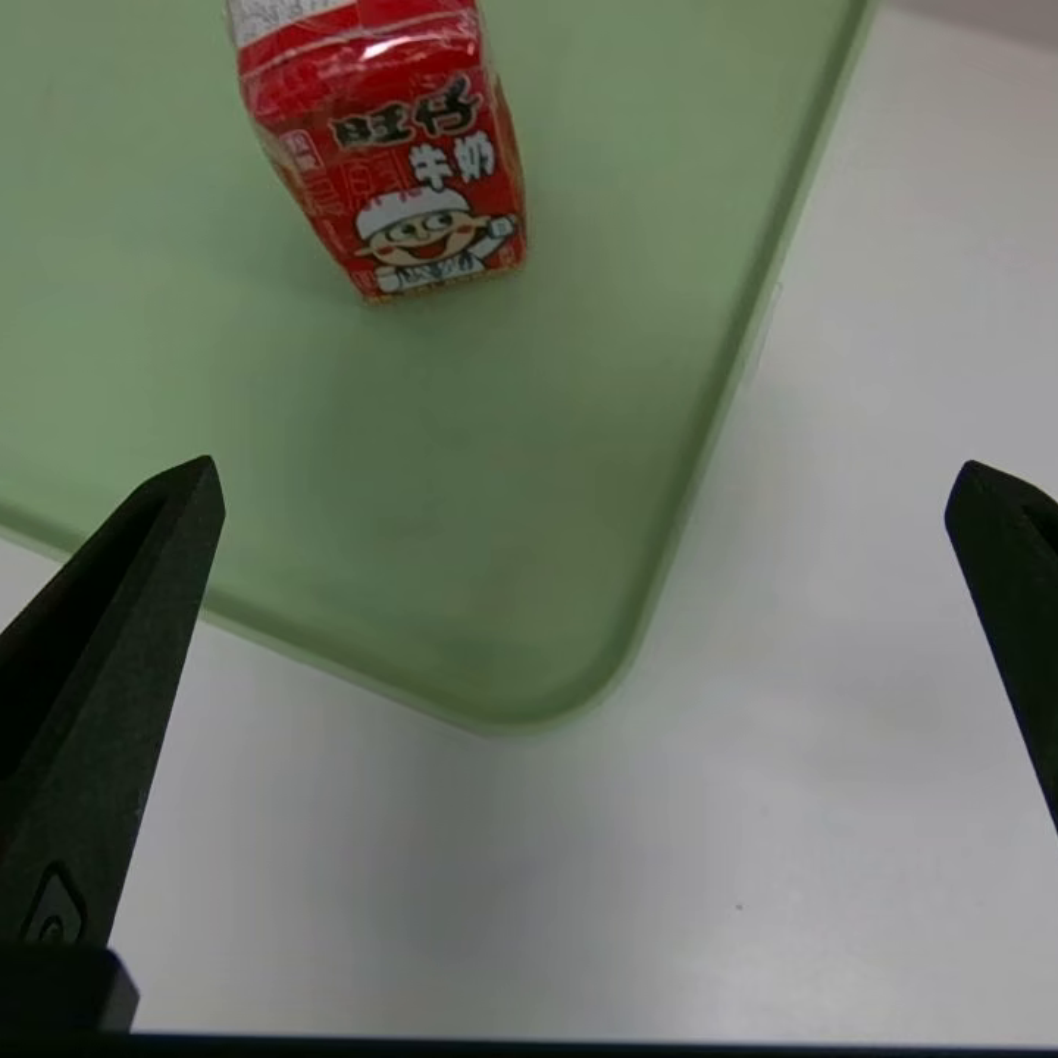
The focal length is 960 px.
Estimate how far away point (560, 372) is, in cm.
25.9
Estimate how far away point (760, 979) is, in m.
0.237
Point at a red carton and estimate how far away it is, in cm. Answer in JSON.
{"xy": [369, 83], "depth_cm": 17.9}
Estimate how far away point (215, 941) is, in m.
0.252
